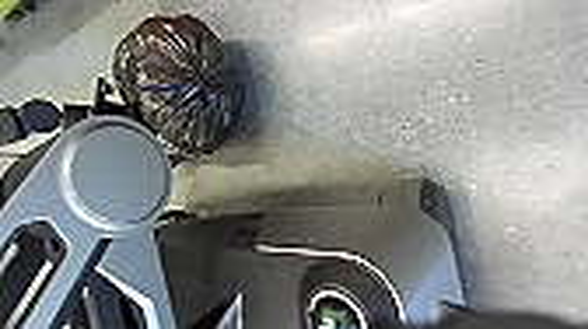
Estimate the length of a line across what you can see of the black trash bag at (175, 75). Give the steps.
True size ≈ 23.0 cm
Edge pixels: (132, 32), (228, 128)
Apparent size = √((228 − 132)² + (128 − 32)²) = 136 px
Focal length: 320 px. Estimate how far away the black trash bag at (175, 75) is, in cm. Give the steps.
Distance = focal length × true size ÷ apparent size = 320 × 23.0 ÷ 136 = 54.1 cm
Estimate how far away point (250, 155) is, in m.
0.667
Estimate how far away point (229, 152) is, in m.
0.700
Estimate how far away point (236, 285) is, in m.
0.355
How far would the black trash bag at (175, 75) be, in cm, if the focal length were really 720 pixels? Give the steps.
Distance = focal length × true size ÷ apparent size = 720 × 23.0 ÷ 136 = 121.8 cm
